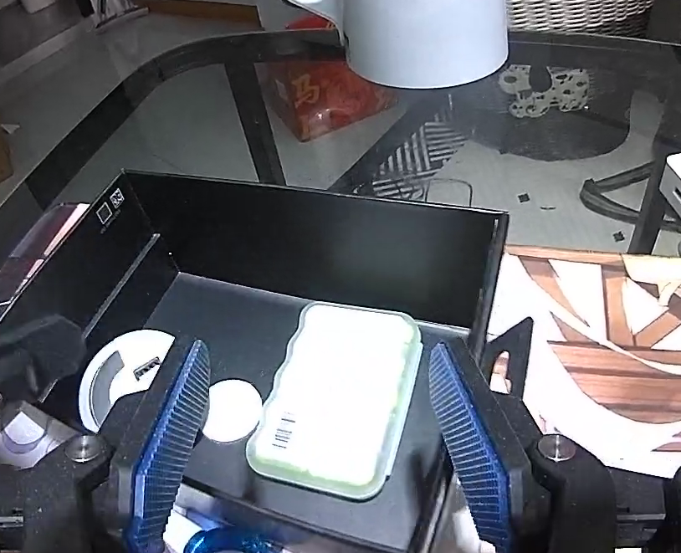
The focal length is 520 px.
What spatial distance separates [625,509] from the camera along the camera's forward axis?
0.071 metres

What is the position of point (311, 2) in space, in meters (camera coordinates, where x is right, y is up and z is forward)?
(-0.024, 0.238, 0.402)

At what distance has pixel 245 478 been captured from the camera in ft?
0.634

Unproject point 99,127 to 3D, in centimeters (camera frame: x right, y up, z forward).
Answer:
(-24.0, 14.4, 45.5)

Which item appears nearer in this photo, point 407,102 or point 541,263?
point 541,263

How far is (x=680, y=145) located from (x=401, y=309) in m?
0.247

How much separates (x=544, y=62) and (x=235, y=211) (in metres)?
0.318

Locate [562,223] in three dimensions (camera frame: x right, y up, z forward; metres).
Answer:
(0.124, 0.027, 0.266)

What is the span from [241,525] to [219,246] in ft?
0.435

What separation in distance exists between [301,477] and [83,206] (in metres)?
0.268

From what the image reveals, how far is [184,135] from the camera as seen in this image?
1.336 ft

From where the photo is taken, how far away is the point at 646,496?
0.237ft

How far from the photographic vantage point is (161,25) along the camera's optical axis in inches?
74.79

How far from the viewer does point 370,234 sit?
0.199m

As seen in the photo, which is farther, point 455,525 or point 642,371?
point 642,371

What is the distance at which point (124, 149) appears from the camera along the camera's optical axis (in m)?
0.421

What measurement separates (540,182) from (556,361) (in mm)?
127

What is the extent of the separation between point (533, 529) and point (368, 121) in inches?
13.00

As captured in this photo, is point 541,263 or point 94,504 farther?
point 541,263

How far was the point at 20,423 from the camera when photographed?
22.2 centimetres

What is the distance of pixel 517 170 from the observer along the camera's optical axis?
0.302 m

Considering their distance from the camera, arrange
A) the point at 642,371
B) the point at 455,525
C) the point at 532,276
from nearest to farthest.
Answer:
1. the point at 455,525
2. the point at 642,371
3. the point at 532,276

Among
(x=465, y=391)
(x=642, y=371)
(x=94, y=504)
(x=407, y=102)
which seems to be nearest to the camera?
(x=94, y=504)
